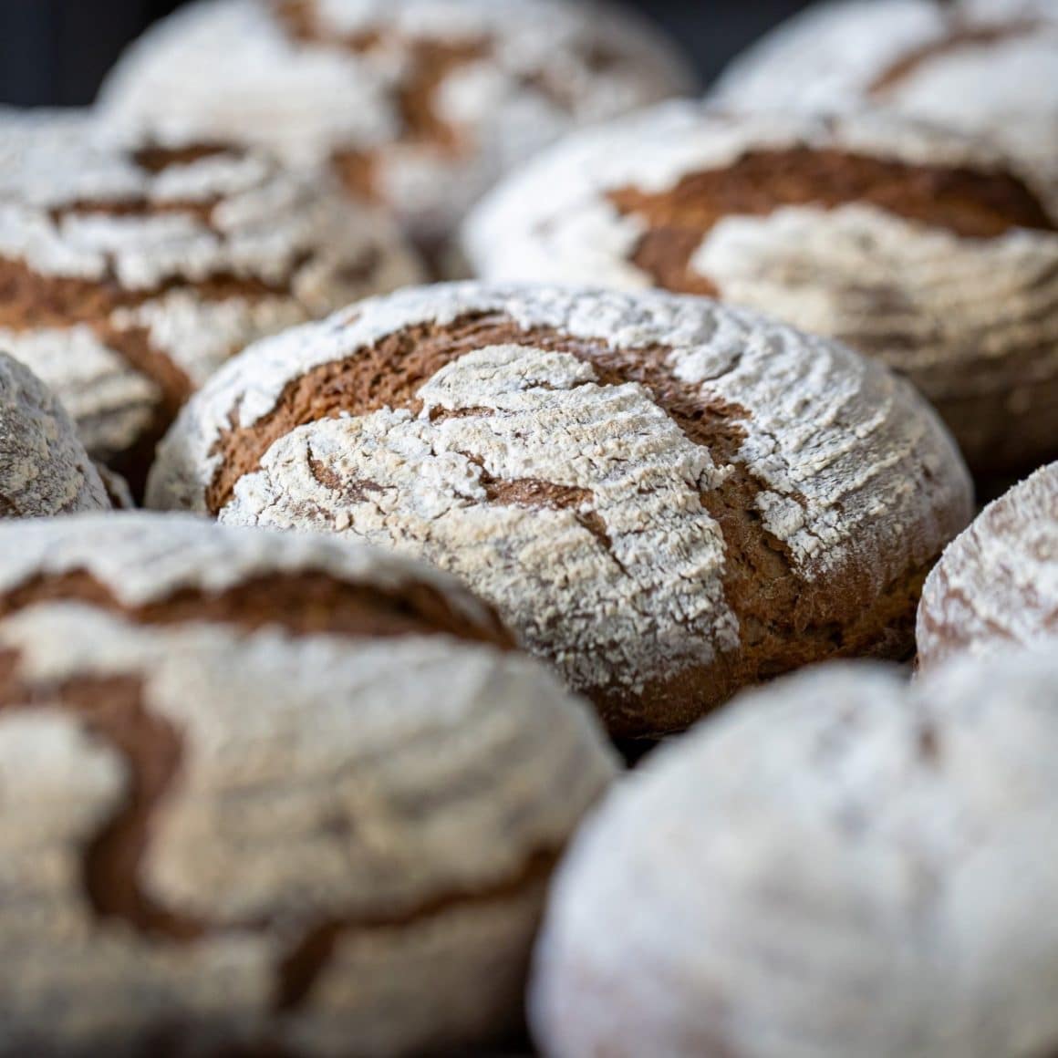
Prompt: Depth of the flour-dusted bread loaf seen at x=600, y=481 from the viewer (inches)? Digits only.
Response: 23

